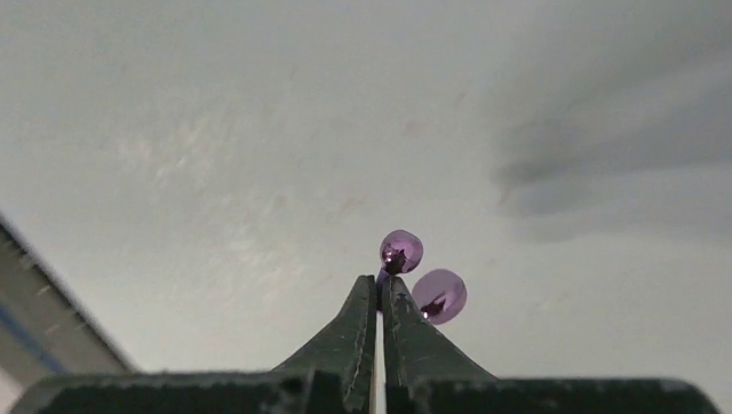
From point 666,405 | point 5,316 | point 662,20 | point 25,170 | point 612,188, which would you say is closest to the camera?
point 666,405

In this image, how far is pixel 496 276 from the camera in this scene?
0.600ft

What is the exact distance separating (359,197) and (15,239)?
7.59 inches

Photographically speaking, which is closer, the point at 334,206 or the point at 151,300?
the point at 334,206

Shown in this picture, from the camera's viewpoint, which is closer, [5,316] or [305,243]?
[305,243]

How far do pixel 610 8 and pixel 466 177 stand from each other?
6.3 cm

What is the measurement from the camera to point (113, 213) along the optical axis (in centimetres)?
22.3

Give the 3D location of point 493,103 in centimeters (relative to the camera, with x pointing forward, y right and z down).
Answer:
(14.7, 3.8, -3.1)

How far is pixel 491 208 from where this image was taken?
168 mm

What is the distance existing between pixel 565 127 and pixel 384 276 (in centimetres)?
6.9

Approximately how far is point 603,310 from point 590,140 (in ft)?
0.232

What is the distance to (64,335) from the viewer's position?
29.7cm

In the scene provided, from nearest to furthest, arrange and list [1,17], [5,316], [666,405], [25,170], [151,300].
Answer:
[666,405]
[1,17]
[25,170]
[151,300]
[5,316]

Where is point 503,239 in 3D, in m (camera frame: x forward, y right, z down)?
(0.173, 0.049, 0.012)

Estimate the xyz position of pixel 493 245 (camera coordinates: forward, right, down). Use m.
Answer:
(0.176, 0.046, 0.014)

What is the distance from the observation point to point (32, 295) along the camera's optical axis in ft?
0.922

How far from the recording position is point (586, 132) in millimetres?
144

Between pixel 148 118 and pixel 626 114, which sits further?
pixel 148 118

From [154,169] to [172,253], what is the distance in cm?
4.5

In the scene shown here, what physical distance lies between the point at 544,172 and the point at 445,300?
5.2 cm

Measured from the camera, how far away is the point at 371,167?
0.565 ft

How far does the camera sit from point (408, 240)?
14.1 cm

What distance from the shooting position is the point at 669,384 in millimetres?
33
